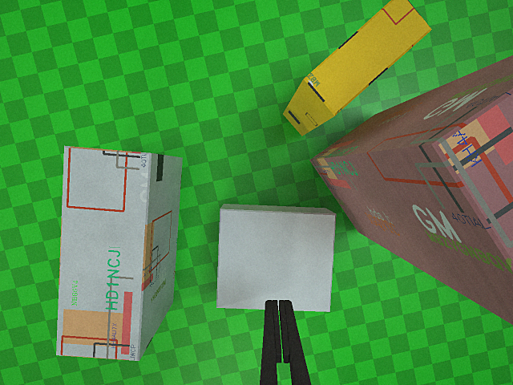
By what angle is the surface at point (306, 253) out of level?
0°

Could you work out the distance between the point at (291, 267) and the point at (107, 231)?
4.1in

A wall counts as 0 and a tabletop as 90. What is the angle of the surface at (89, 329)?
90°

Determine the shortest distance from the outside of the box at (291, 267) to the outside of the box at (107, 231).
1.2in

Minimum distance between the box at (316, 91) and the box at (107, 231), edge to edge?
2.9in

